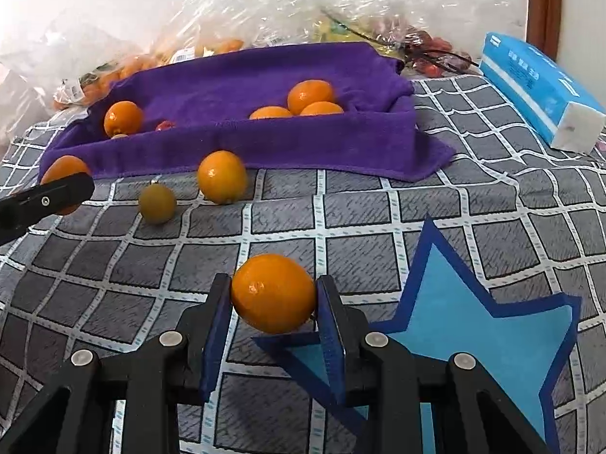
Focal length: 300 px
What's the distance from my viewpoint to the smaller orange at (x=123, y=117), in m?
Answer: 0.264 m
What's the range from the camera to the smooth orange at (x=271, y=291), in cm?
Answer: 10.1 cm
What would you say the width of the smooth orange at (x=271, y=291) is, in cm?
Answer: 3.1 cm
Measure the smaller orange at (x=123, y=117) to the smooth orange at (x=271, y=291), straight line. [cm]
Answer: 25.2 cm
